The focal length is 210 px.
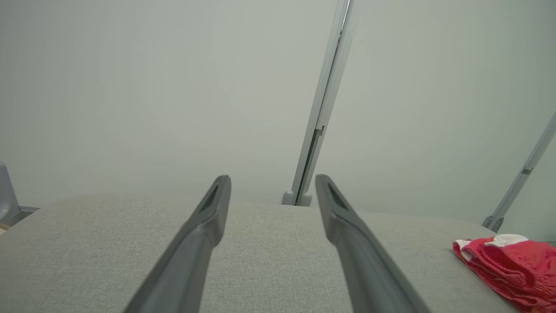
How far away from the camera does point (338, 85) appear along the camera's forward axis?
2.260 ft

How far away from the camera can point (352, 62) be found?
0.667 meters

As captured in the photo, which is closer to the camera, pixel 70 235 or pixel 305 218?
pixel 70 235

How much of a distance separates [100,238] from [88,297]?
102mm

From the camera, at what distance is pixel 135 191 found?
2.393 feet

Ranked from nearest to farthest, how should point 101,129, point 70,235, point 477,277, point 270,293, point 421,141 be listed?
point 270,293 → point 70,235 → point 477,277 → point 101,129 → point 421,141

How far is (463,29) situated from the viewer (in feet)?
2.186

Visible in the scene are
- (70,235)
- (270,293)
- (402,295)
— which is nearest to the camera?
(402,295)

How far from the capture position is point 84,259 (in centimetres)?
26.0

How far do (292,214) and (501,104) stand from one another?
969mm

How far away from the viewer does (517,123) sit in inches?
32.82

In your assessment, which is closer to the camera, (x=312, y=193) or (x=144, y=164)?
(x=144, y=164)

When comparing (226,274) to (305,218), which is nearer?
(226,274)

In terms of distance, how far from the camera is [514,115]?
2.682ft

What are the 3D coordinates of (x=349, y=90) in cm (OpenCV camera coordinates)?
(23.6, -24.9, 70.1)

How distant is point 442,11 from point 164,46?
2.778ft

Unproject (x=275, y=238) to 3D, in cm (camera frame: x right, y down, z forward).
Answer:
(-0.5, 12.3, 36.1)

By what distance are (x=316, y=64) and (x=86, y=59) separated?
651 mm

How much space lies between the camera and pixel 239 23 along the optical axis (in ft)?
1.909

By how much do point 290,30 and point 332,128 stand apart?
1.084ft

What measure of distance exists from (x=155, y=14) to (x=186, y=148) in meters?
0.378

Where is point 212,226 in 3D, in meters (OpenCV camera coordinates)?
(-0.024, 0.022, 0.077)

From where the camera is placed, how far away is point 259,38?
0.603 m
